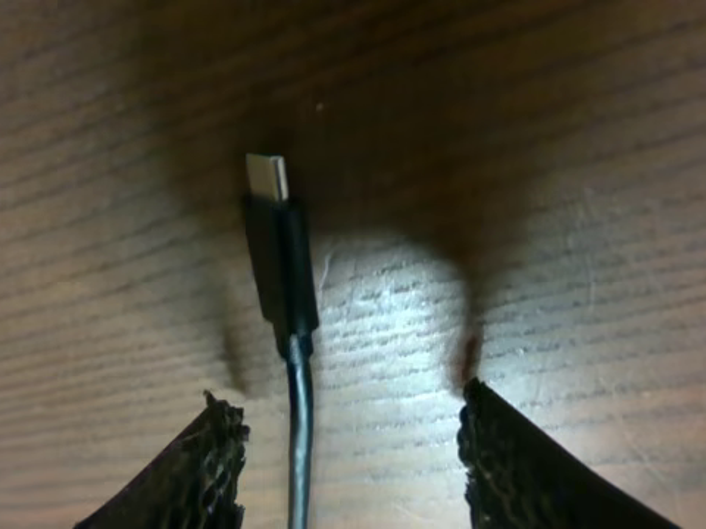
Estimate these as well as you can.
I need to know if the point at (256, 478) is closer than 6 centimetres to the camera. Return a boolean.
false
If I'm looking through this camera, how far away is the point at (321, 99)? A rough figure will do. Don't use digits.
seven centimetres
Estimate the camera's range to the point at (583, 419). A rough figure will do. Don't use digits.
ten centimetres
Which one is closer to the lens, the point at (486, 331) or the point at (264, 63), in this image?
the point at (264, 63)
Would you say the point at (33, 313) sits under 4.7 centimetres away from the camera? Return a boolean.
false
